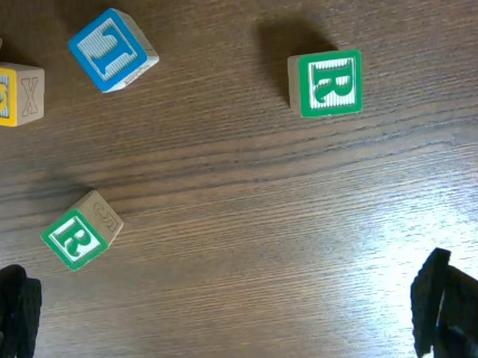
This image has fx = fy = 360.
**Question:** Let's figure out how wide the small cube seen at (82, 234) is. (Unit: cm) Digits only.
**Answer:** 4.0

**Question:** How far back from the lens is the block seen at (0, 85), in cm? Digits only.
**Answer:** 18.6

